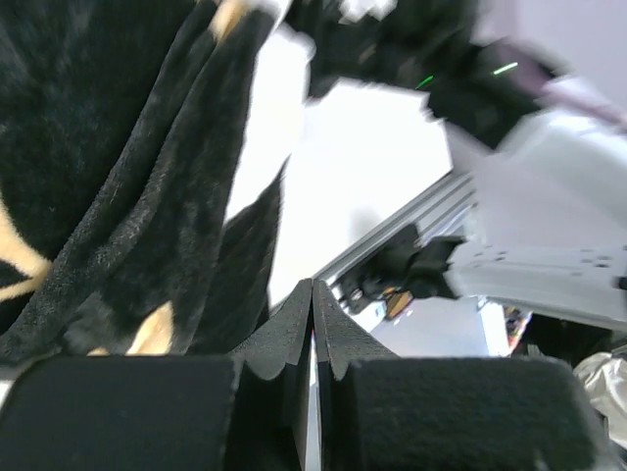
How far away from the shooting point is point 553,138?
0.934ft

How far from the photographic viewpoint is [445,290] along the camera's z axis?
528 millimetres

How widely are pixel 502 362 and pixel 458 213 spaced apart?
808mm

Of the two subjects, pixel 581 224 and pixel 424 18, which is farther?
pixel 581 224

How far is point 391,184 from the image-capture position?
0.640 m

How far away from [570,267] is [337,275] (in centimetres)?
28.4

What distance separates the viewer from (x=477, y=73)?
29.9 cm

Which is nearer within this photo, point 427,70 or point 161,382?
point 161,382

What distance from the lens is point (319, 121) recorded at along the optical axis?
51.7 centimetres

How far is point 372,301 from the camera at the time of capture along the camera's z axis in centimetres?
61.1

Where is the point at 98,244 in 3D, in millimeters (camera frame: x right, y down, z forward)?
(-151, 11, 277)

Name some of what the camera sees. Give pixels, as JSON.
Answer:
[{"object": "pillowcase", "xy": [118, 178]}]

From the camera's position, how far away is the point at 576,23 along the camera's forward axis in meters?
0.583

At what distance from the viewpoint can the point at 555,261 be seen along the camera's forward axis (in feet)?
1.398

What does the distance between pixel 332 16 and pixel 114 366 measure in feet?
1.186

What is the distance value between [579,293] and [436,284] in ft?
0.576

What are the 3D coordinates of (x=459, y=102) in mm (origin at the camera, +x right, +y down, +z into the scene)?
(119, -102, 315)

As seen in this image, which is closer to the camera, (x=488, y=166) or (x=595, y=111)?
(x=595, y=111)
